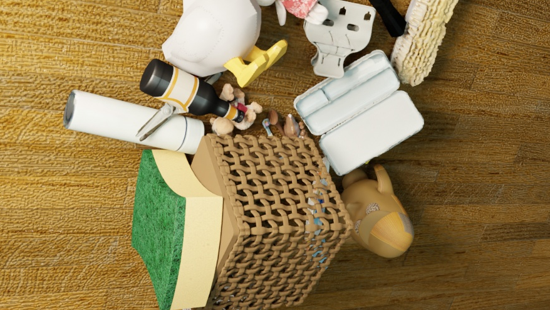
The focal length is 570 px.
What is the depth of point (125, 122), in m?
0.949
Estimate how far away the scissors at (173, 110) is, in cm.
98.4
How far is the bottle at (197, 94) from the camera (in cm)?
96.1
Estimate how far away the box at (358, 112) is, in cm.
113.6
